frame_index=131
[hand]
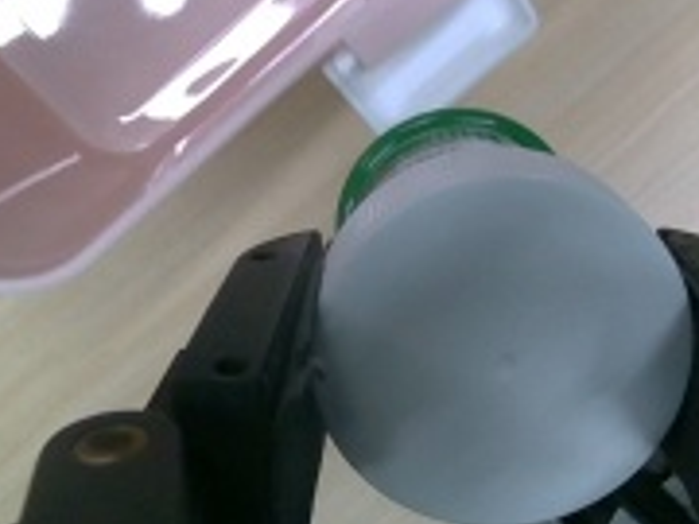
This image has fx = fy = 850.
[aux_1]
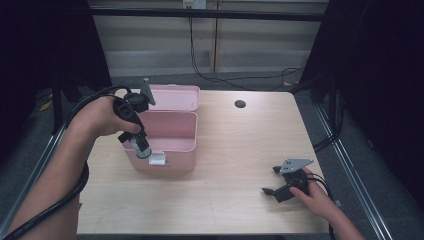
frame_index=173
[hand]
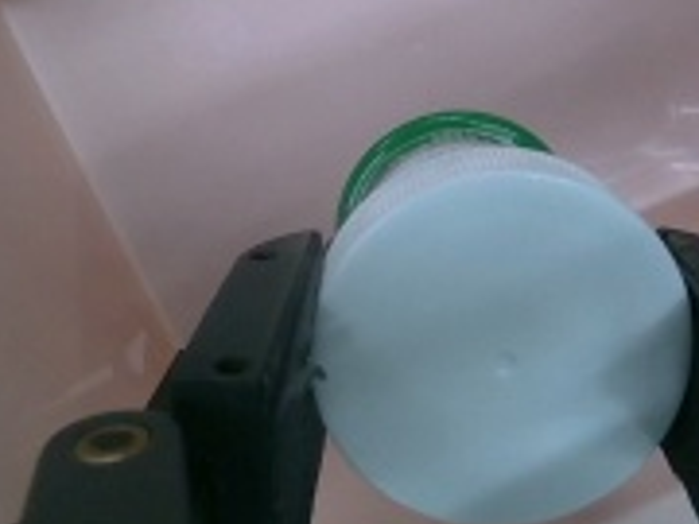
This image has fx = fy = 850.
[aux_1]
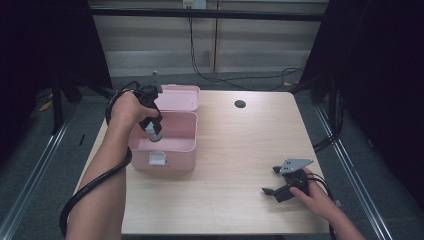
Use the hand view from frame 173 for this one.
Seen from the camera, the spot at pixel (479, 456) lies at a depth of 93 mm.
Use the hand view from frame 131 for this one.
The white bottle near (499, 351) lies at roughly 88 mm from the camera.
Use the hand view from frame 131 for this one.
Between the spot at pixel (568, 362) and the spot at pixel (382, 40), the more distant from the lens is the spot at pixel (382, 40).
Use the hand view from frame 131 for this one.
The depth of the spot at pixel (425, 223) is 85 mm.
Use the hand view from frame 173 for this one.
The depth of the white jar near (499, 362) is 90 mm.
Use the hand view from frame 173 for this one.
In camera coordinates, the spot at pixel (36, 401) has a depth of 175 mm.
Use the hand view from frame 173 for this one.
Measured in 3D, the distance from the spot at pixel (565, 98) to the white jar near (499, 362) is 173 mm.
